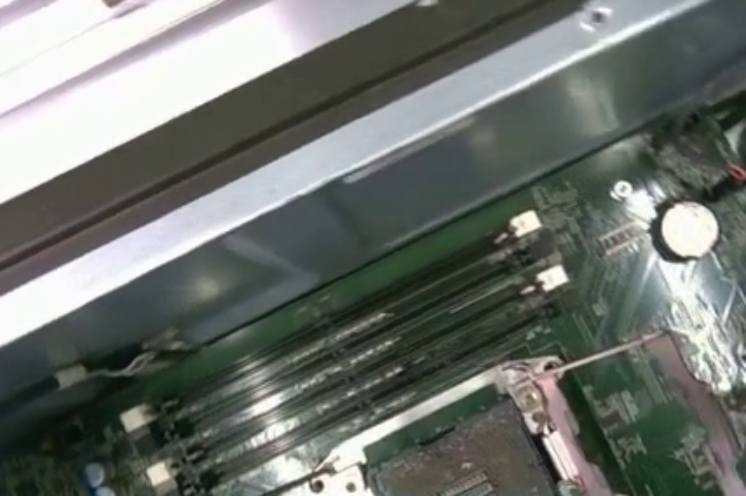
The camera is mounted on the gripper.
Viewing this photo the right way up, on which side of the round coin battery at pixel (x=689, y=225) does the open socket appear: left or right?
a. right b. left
b. left
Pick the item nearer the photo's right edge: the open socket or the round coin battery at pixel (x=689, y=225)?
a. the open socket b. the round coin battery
b. the round coin battery
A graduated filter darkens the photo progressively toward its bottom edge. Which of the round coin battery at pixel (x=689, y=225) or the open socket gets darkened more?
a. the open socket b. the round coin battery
a. the open socket
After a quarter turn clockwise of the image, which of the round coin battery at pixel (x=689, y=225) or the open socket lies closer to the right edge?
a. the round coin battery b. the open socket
a. the round coin battery
